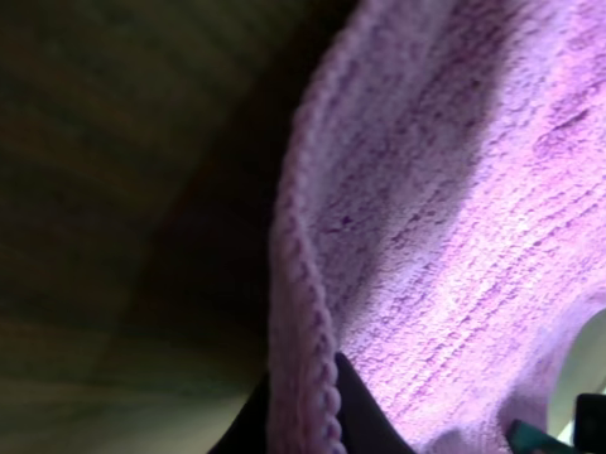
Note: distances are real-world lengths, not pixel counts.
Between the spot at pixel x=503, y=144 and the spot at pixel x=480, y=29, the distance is 3.3 cm.
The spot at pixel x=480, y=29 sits 7.3 cm from the camera.
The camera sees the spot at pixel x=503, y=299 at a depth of 15.1 cm.
